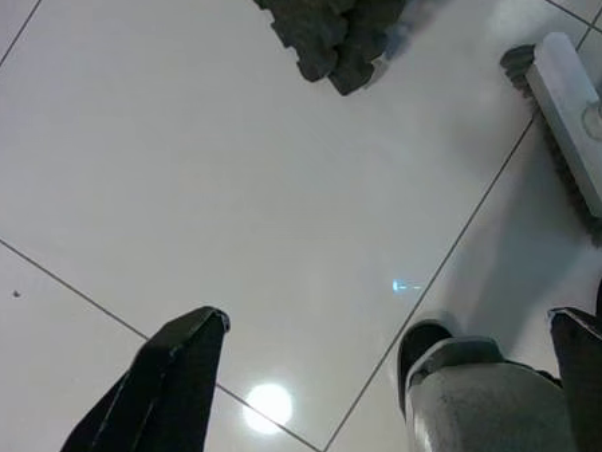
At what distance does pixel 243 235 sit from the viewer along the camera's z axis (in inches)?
25.30

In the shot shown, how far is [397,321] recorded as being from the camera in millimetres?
601

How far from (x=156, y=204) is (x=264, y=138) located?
149 millimetres

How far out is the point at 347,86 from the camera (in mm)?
591

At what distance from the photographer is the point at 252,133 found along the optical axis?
0.65 meters

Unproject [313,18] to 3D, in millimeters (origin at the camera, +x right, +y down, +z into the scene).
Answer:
(11, -184, 495)

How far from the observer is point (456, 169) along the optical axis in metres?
0.60

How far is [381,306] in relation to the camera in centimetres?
60.7

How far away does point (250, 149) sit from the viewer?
0.65 m

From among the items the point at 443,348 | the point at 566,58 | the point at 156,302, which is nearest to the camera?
the point at 443,348

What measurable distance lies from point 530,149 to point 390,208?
0.17m

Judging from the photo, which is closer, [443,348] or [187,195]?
[443,348]

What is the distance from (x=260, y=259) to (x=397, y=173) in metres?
0.18

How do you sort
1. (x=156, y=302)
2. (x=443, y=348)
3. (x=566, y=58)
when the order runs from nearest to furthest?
(x=443, y=348), (x=566, y=58), (x=156, y=302)

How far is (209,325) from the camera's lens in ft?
0.34

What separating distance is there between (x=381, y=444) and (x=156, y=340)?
56.6cm

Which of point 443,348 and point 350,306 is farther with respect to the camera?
point 350,306

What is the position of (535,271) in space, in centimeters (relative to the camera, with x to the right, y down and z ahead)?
(26.3, 5.1, 58.9)

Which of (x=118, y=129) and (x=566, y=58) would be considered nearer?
(x=566, y=58)

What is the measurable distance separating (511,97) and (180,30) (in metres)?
0.39

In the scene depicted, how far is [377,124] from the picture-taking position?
622mm

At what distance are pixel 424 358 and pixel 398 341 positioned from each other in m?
0.26

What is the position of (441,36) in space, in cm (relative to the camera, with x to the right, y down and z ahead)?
(16.0, -21.5, 62.0)
